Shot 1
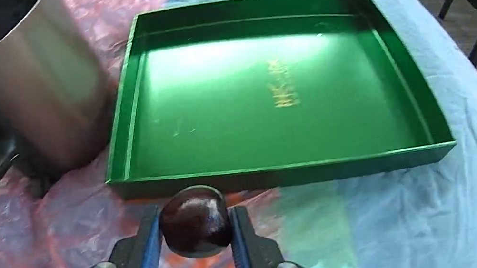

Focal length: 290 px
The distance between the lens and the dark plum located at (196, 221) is 10.3cm.
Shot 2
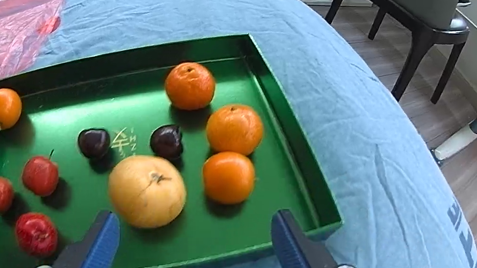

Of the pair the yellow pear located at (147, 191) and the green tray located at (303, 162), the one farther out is the green tray.
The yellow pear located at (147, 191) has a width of 5.3cm.
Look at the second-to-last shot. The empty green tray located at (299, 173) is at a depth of 20.1cm.
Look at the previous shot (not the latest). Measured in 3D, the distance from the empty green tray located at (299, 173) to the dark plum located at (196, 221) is 12.3cm.
